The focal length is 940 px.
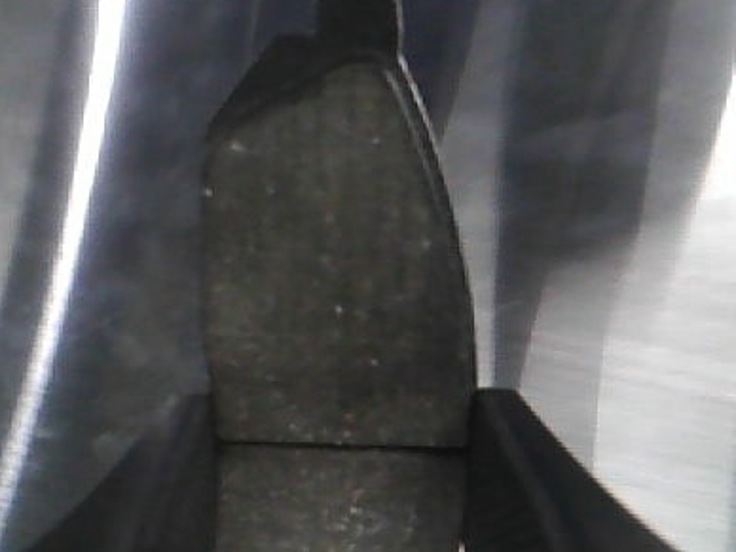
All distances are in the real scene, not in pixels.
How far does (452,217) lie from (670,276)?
98 millimetres

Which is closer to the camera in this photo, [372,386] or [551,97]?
[372,386]

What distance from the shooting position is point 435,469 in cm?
11.7

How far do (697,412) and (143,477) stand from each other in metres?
0.139

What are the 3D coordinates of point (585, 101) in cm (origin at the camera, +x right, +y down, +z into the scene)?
(4.4, -3.6, 19.0)

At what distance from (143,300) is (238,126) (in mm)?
107

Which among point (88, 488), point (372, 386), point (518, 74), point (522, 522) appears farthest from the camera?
point (88, 488)

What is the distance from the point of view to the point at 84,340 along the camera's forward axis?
0.681 ft

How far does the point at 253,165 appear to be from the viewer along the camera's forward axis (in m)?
0.108

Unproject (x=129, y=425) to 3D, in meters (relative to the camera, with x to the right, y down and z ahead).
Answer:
(-0.053, 0.034, 0.211)

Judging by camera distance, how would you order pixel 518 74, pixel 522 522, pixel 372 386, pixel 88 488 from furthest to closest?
pixel 88 488 > pixel 518 74 > pixel 372 386 > pixel 522 522

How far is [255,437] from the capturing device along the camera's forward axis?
0.379 ft

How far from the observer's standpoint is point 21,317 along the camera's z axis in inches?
8.17

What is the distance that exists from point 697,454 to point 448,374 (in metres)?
0.108

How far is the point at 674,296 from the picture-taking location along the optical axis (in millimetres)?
196

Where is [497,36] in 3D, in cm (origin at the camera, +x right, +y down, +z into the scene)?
(2.7, -4.9, 19.0)

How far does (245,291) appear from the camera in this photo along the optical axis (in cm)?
11.3

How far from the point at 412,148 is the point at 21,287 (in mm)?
129

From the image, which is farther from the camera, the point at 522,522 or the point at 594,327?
the point at 594,327

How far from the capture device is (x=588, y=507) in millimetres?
90

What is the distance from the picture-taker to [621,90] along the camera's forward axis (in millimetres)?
189

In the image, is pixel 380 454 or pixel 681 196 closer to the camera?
pixel 380 454

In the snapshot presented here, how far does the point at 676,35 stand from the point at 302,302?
4.49 inches
